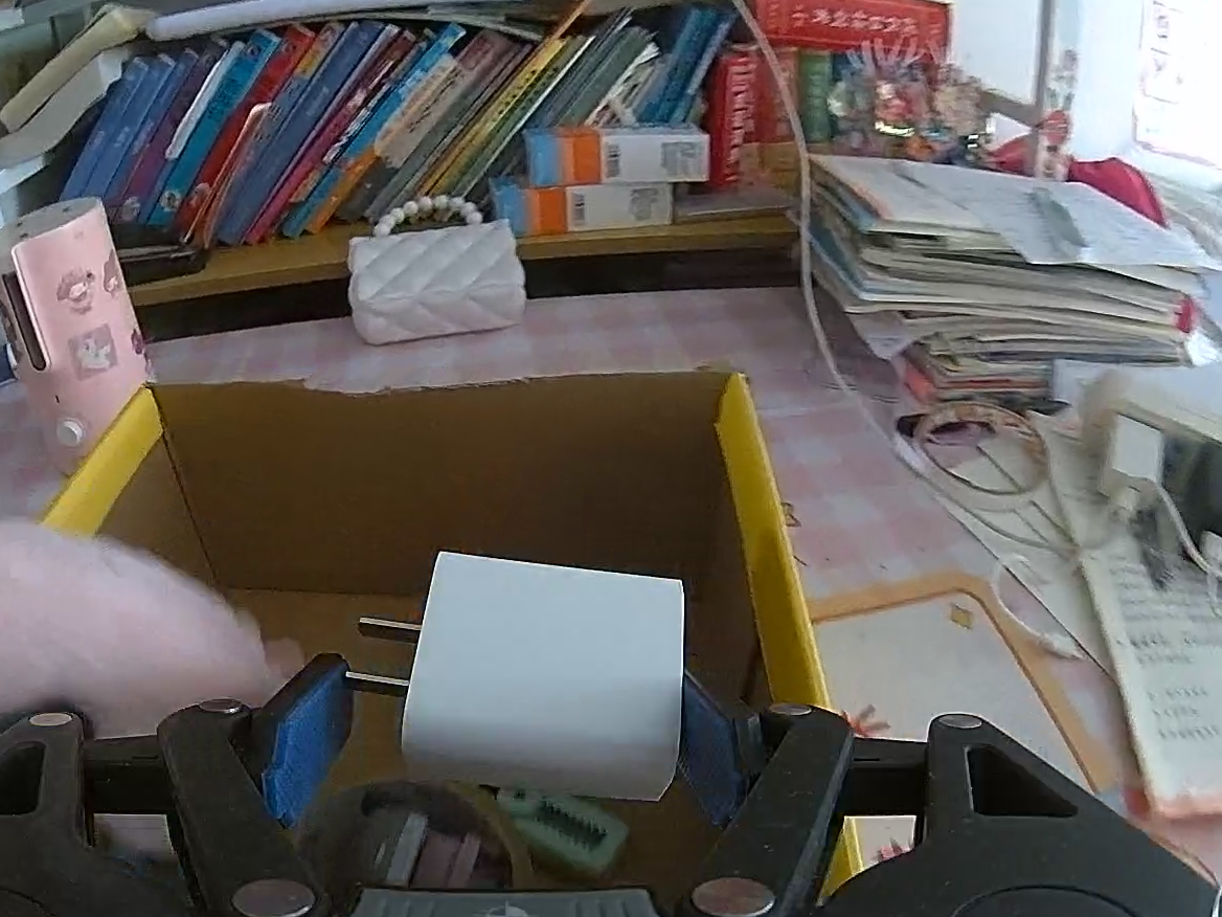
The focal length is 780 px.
If the quilted white purse is ranked as more distant from the camera than the smooth white charger, is that ranking correct or wrong? -> correct
At a constant speed, which of the green toothed clip or the quilted white purse would the camera reach sooner if heading straight for it? -> the green toothed clip
If your eyes travel down the frame, which of the smooth white charger or the quilted white purse is the final one they meet? -> the smooth white charger
